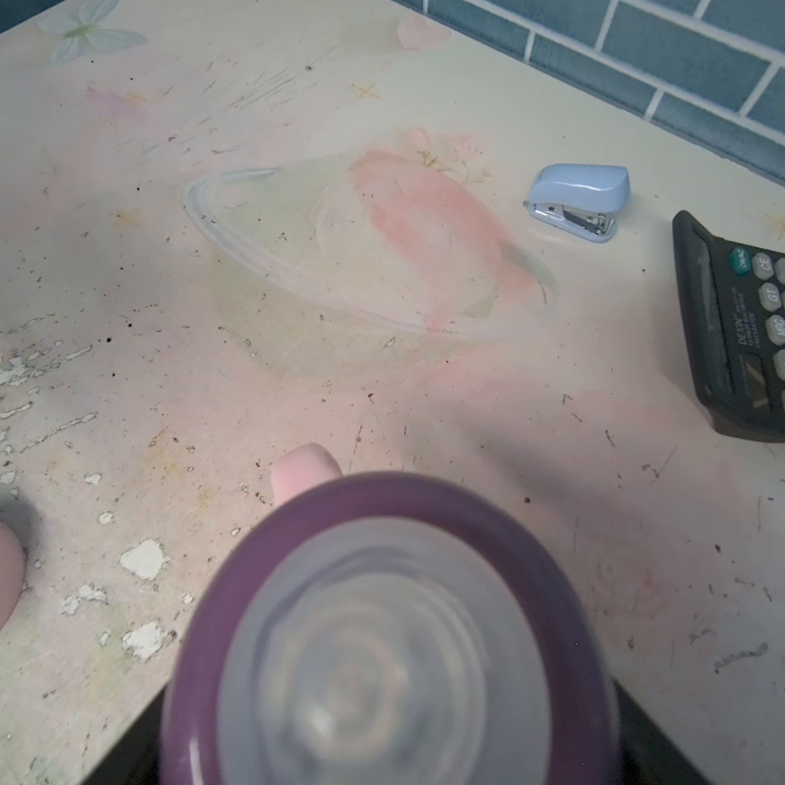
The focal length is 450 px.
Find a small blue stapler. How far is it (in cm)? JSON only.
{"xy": [576, 200], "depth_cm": 29.6}
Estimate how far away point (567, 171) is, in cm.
29.4
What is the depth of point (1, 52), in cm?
41.7
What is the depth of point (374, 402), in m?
0.264
